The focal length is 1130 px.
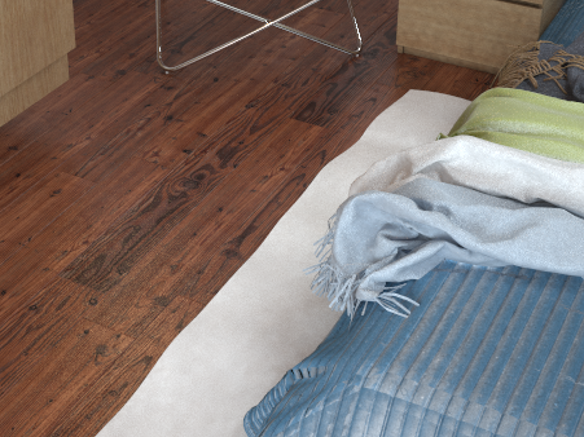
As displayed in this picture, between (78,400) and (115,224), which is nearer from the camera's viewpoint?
(78,400)

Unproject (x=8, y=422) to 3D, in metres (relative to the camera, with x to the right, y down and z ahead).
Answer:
(-0.54, 0.38, 2.21)

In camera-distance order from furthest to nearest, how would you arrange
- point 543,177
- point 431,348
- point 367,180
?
1. point 367,180
2. point 543,177
3. point 431,348

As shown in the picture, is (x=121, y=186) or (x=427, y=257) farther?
(x=121, y=186)

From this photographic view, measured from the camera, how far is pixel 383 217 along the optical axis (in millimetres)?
2157

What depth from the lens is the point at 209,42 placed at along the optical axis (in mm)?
3512

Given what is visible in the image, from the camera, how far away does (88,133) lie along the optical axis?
10.00 ft

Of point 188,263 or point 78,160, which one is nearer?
point 188,263

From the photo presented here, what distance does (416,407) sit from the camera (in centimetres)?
186

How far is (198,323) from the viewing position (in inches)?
94.8

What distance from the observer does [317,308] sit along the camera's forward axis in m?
2.45

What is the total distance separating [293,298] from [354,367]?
1.81ft

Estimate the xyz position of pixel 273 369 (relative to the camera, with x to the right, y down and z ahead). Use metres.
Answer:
(-0.04, 0.29, 2.30)

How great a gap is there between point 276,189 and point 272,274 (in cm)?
37

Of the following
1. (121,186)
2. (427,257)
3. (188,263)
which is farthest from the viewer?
(121,186)

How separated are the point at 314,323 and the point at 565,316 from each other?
570 millimetres

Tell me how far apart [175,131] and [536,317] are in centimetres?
134

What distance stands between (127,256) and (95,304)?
0.57 feet

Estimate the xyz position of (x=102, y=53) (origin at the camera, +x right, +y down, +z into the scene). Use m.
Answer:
(-0.58, -0.50, 3.43)

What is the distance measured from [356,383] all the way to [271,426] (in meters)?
0.15

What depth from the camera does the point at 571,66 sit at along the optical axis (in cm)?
267

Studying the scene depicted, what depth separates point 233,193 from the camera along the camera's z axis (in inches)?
112

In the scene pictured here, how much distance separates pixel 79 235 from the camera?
2679mm
